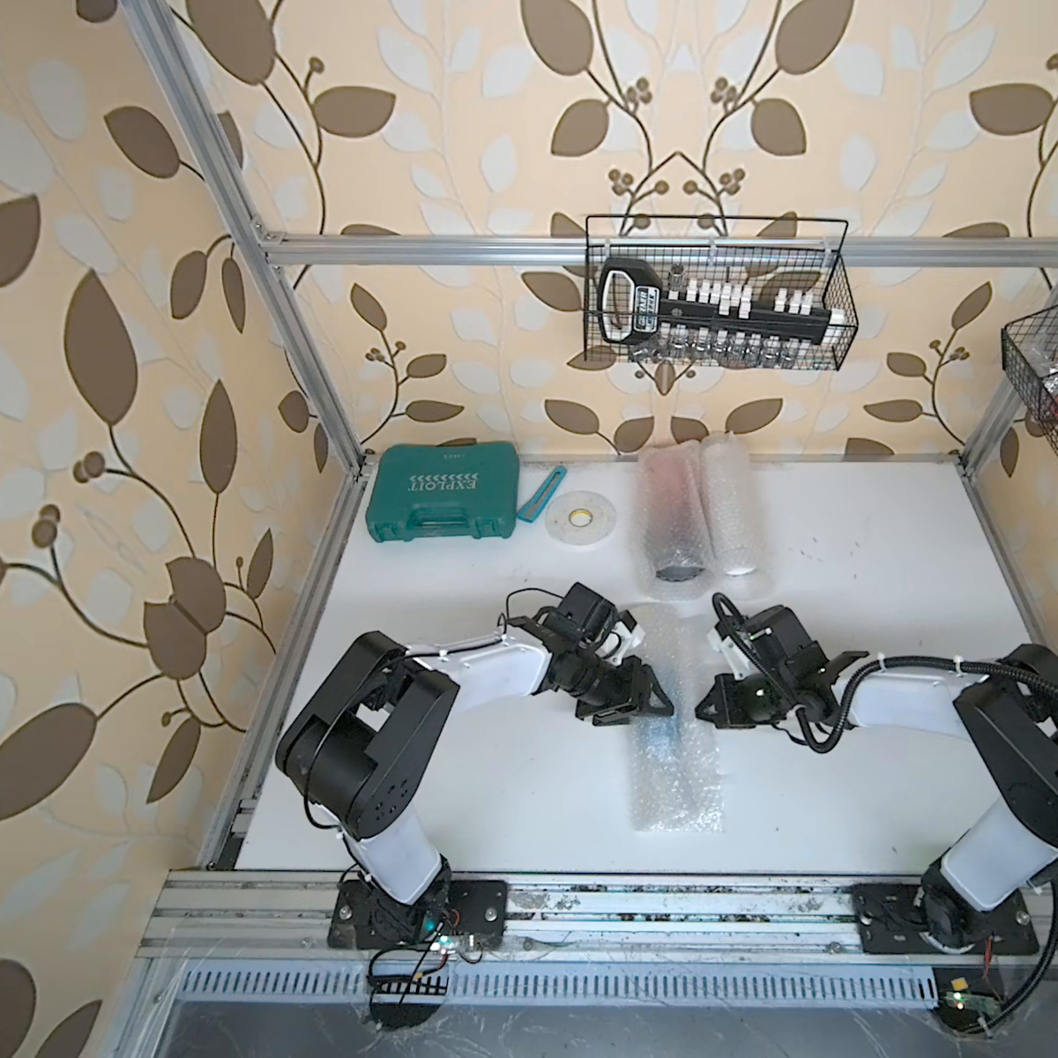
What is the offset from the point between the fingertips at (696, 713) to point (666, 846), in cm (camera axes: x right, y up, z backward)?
-4.9, -13.5, 10.5
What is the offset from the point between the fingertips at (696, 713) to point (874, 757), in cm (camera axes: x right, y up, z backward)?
23.4, -4.7, 4.2
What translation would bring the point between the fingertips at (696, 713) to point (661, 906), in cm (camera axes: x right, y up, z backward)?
-5.9, -18.3, 15.1
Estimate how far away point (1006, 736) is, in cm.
47.4
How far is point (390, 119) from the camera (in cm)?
82.1
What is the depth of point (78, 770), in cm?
65.3
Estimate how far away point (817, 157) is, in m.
0.850
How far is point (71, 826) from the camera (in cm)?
64.9
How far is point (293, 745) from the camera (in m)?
0.484
